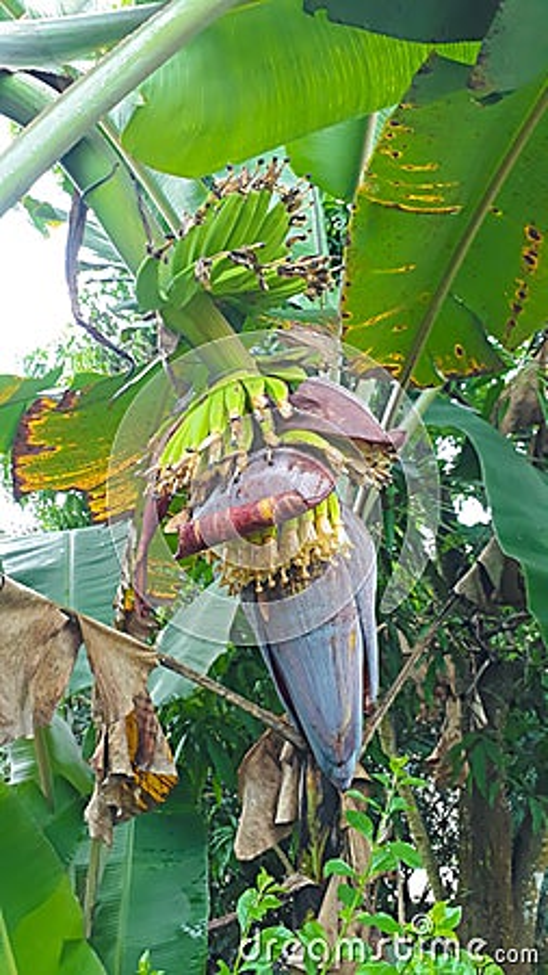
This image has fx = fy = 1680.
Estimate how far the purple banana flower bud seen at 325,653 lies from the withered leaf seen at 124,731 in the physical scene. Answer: 0.25 metres
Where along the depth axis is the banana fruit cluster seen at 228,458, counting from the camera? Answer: 1.70 metres
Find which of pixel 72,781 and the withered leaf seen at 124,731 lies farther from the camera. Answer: Pixel 72,781
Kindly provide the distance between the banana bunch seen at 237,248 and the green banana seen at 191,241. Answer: 0.06 metres
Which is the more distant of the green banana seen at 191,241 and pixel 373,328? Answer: Pixel 373,328
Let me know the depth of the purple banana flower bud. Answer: 1.79 metres
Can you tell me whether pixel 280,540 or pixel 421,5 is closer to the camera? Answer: Pixel 280,540
